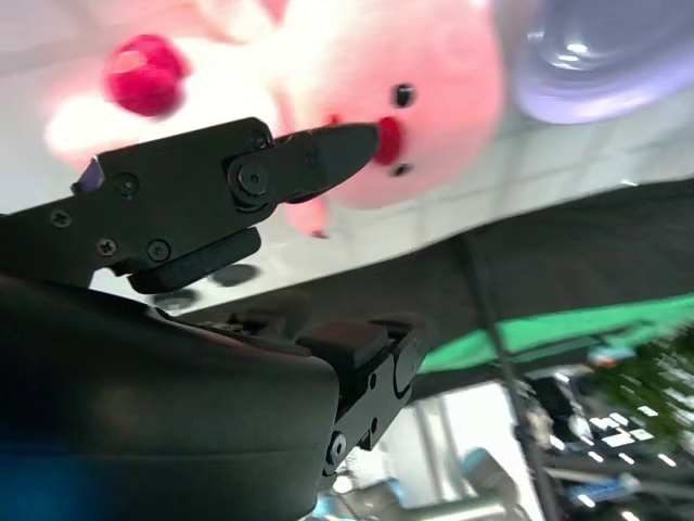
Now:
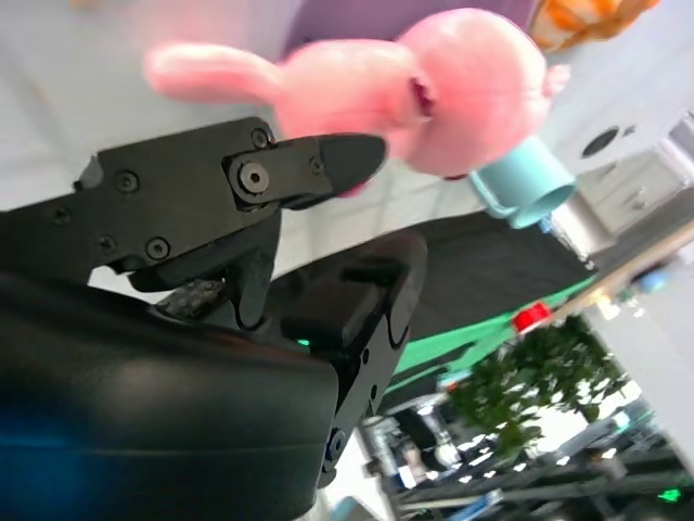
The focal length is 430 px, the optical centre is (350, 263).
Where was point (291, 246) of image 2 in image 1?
[472, 208]
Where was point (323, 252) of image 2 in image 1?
[502, 214]
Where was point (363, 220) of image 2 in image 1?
[552, 184]
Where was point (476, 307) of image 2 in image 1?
[659, 284]
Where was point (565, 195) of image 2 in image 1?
out of view
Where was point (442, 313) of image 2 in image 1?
[616, 286]
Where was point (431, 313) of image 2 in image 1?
[602, 284]
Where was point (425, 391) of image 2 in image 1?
[572, 361]
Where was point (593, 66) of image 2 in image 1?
out of view
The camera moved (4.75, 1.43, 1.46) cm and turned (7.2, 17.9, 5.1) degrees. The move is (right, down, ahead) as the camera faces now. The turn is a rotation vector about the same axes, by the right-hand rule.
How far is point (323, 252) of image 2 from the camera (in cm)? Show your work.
Match in image 1: (502, 214)
Lens distortion: small
With the camera's turn undone = (502, 214) rotated by (-7.2, -17.9, -5.1) degrees = (359, 263)
Disparity in x = 359 - 323 = 36 px
Pixels from centre = 359 - 350 = 9 px
Depth = (focal length * move right - pixels from centre * move ahead) / disparity = (430 * 4.75 - 9 * 1.46) / 36 = (2042.5 - 13.14) / 36 = 2029.36 / 36 = 56.4 cm
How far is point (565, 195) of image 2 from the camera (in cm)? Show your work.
Match in image 1: out of view, so can't triangulate
Depth by eye ~ 43.7 cm
